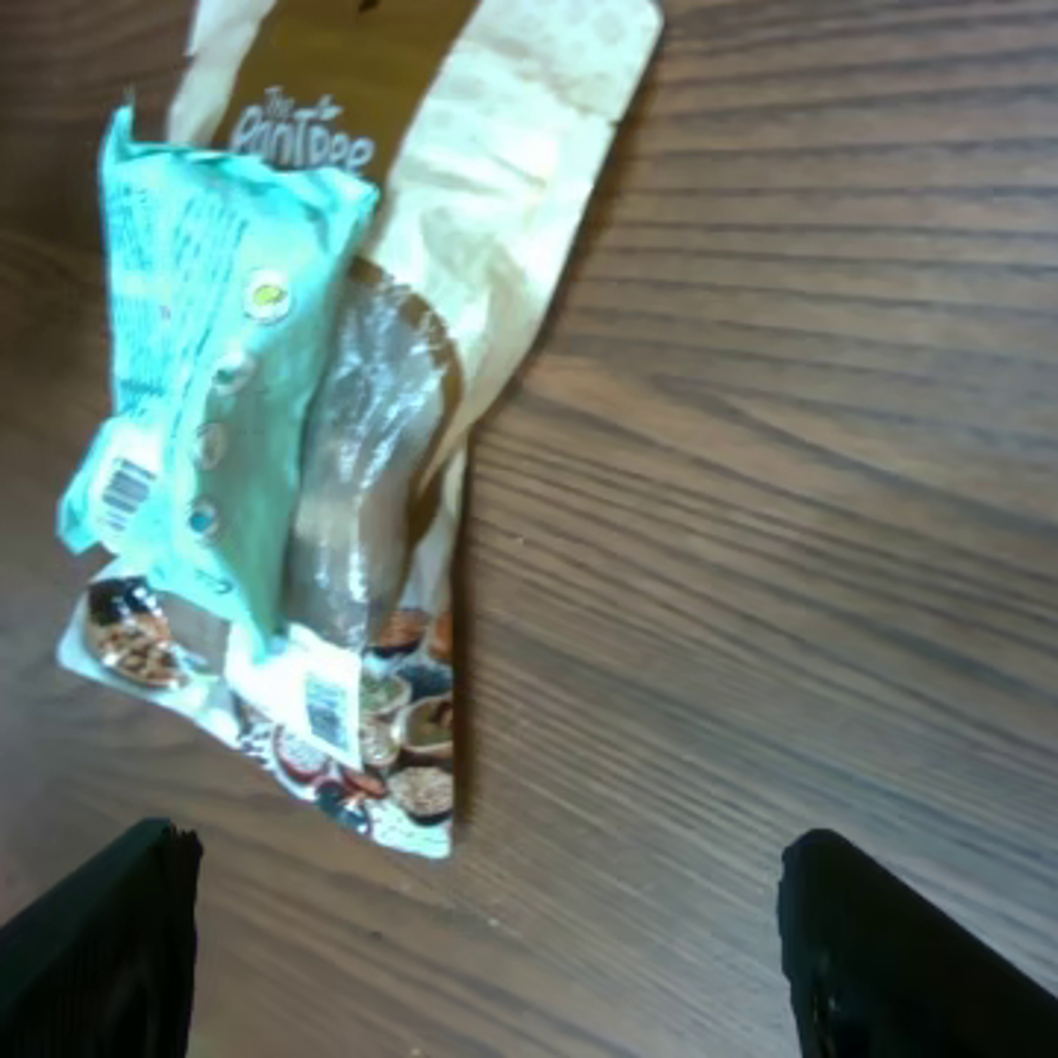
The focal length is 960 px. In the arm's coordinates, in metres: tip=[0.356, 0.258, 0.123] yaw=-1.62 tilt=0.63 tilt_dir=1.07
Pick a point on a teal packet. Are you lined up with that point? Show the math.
Teal packet: at (233, 233)
Spot straight below the gripper: (854, 605)
Error right in the picture ≈ -0.127 m
Error up in the picture ≈ 0.079 m
Picture right, in the arm's axes = (cos(yaw), sin(yaw)) = (cos(-1.62), sin(-1.62)) = (-0.049, -0.999)
Picture up, in the arm's axes = (-sin(yaw), cos(yaw)) = (0.999, -0.049)
Move = error right × picture right + error up × picture up = -0.127 × (-0.049, -0.999) + 0.079 × (0.999, -0.049) = (0.085, 0.123) m
Target = tip + move = (0.356, 0.258) + (0.085, 0.123) = (0.441, 0.381) m
Distance to move = √(0.085² + 0.123²) = 0.150 m
Lined up (within 0.02 m)? 0.150 ≥ 0.02, so no
